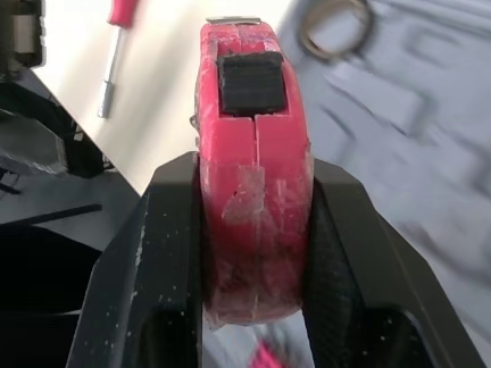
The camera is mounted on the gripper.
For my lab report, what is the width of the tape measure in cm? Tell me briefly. About 1.9 cm.
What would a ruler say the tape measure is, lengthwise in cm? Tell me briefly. I'd say 6.5 cm.
